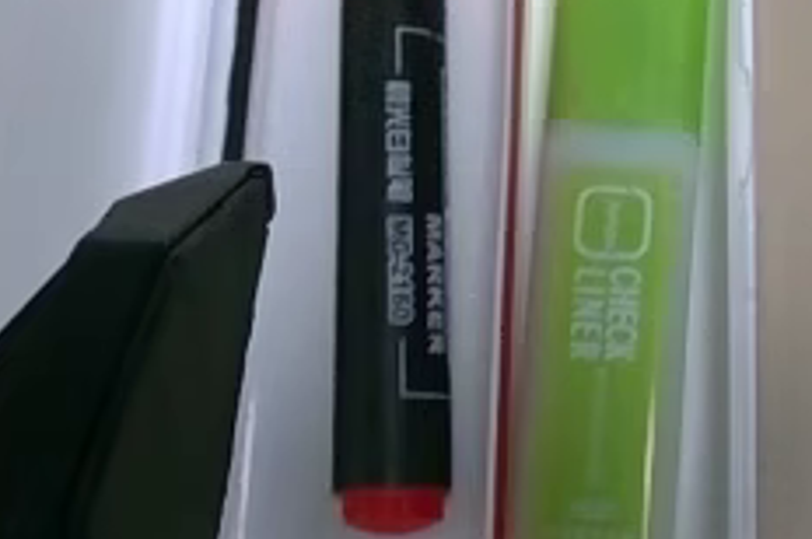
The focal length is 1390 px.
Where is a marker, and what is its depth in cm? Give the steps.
Location: (397, 400)
Edge pixels: (341, 166), (442, 166)
Span in pixels = 442 - 341 = 101 px
Physical span ≈ 1.6 cm
Depth = focal length · physical span / span in pixels = 1390 · 1.6 / 101 = 22.0 cm
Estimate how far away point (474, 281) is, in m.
0.224
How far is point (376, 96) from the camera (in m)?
0.223
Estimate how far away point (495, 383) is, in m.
0.213
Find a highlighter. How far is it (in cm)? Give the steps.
Location: (628, 71)
Edge pixels: (534, 274), (687, 286)
Span in pixels = √((687 - 534)² + (286 - 274)²) = 153 px
Physical span ≈ 2.4 cm
Depth = focal length · physical span / span in pixels = 1390 · 2.4 / 153 = 21.8 cm
